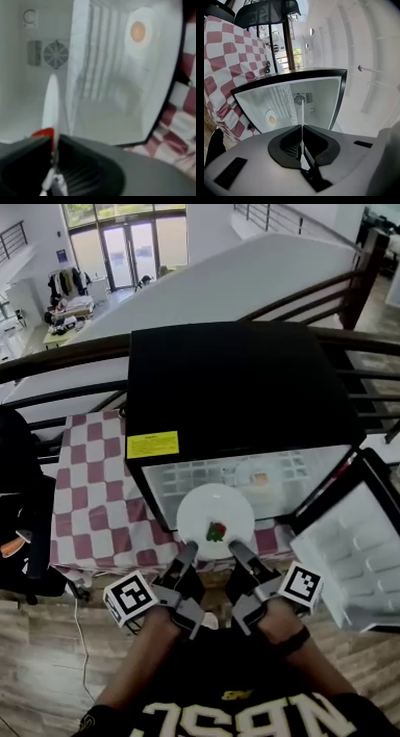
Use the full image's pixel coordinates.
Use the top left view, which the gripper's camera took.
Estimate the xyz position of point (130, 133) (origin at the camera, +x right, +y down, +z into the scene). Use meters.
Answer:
(0.096, 0.102, 0.353)

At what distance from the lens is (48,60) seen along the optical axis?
1.095 feet

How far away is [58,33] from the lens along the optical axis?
1.028 feet

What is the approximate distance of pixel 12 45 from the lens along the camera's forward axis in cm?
24.1

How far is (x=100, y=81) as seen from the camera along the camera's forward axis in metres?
0.450

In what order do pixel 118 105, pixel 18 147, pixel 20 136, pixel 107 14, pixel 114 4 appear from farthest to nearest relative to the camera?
1. pixel 118 105
2. pixel 107 14
3. pixel 114 4
4. pixel 20 136
5. pixel 18 147

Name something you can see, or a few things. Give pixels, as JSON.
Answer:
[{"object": "red strawberry", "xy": [44, 132]}]

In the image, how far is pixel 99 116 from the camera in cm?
39.4

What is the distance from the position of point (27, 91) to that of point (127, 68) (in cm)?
36.9

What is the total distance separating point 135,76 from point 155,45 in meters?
0.113

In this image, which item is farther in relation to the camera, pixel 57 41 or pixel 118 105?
pixel 118 105

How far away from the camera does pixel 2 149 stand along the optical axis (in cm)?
5.9

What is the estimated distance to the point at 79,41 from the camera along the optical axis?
8.83 inches

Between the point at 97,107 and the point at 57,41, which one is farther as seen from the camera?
the point at 97,107

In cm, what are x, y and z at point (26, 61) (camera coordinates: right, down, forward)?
(-22.8, -11.8, 31.5)

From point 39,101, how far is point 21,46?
202 millimetres

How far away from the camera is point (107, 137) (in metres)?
0.322

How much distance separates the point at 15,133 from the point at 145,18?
0.462 m
